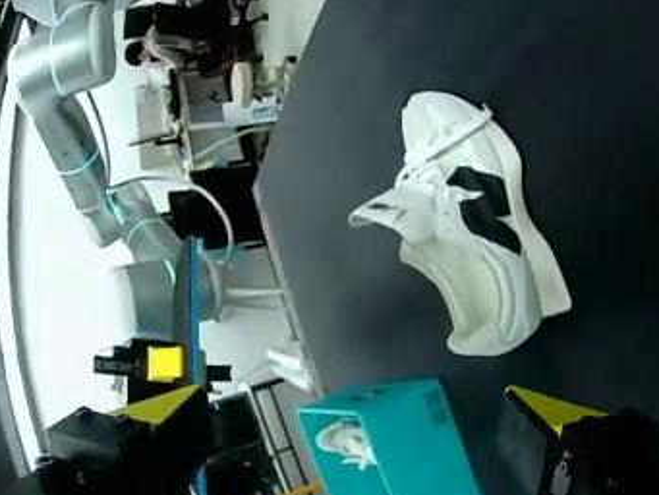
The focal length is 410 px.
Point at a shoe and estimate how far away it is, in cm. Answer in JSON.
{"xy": [453, 205], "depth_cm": 36.1}
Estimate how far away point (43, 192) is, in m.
2.91
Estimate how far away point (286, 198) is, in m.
1.00
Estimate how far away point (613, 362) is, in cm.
31.7
